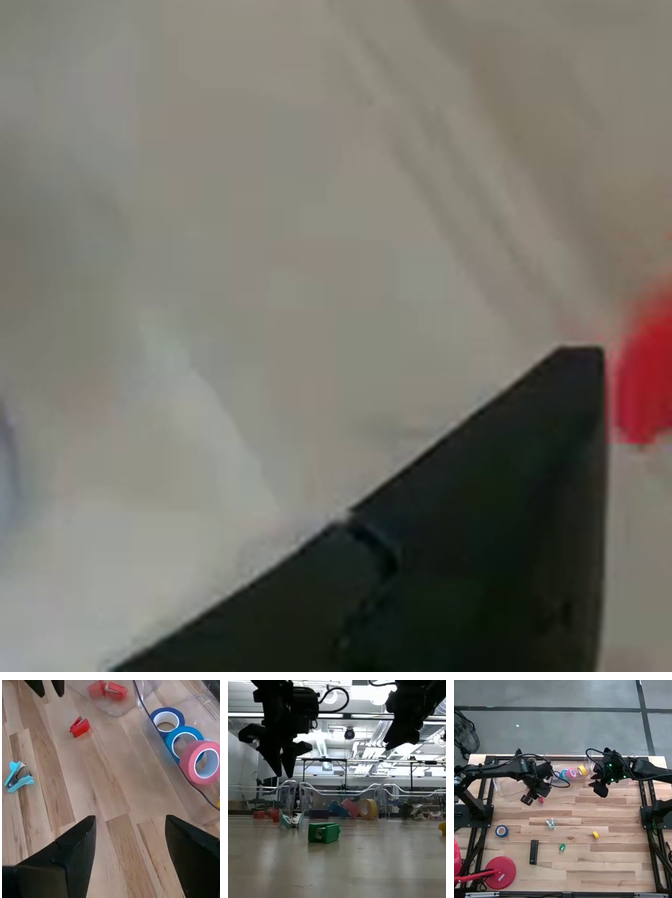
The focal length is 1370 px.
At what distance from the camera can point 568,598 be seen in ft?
0.262

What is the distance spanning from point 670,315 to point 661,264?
0.017m

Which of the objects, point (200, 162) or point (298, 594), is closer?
point (298, 594)

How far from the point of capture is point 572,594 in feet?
0.266

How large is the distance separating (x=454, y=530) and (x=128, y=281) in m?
0.165

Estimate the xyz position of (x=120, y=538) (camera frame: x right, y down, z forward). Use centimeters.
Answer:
(-3.4, 3.3, 24.6)

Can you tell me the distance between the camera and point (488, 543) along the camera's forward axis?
0.074 meters

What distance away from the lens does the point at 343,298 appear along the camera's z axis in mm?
225

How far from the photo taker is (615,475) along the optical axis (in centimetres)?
21.8

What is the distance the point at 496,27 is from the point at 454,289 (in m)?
0.042

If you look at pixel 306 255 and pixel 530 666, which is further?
pixel 306 255

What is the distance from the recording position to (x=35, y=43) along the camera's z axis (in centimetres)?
23.1

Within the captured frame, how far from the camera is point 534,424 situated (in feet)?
0.299

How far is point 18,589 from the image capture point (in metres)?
0.253

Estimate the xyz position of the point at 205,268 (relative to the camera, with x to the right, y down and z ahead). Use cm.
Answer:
(-2.0, -1.1, 23.1)

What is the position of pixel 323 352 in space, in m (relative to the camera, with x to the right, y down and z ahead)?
(-0.001, 0.003, 0.228)

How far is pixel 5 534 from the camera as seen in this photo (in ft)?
0.825

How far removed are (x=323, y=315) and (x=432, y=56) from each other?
0.045m

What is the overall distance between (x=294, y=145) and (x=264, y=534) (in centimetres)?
6.4

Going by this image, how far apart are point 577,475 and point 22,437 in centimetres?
17.5
